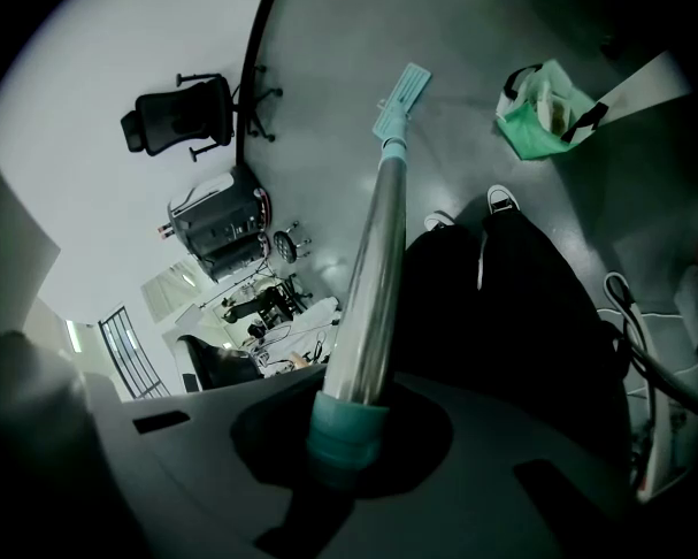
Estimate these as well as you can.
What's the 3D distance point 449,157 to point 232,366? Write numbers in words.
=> Ninety centimetres.
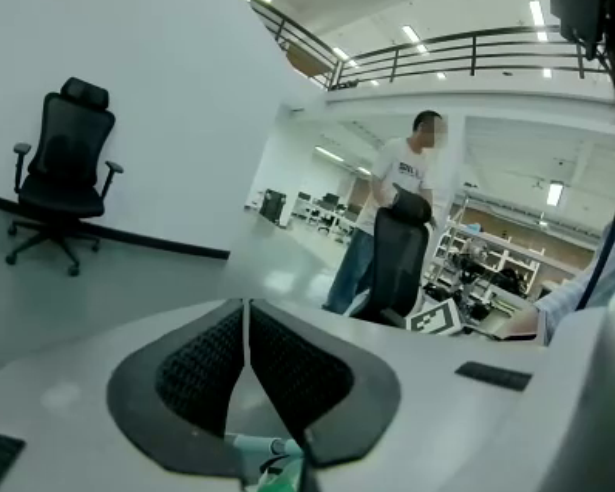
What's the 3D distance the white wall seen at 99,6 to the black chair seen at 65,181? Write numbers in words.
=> One hundred thirty-three centimetres.
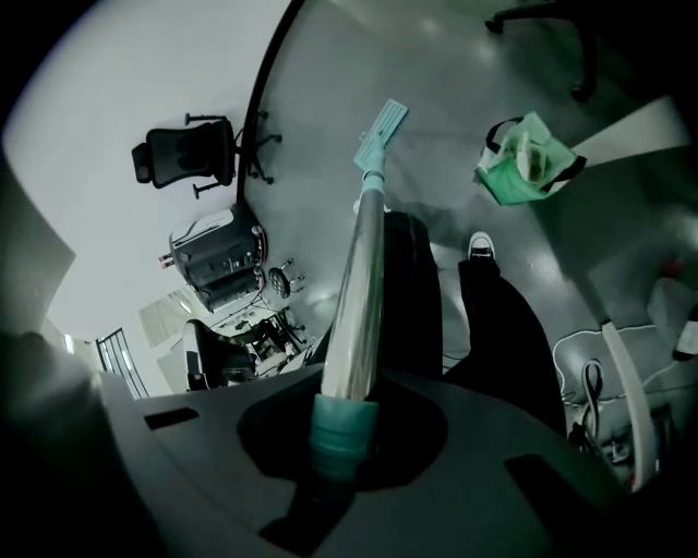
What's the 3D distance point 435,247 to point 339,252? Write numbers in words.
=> Sixty-three centimetres.
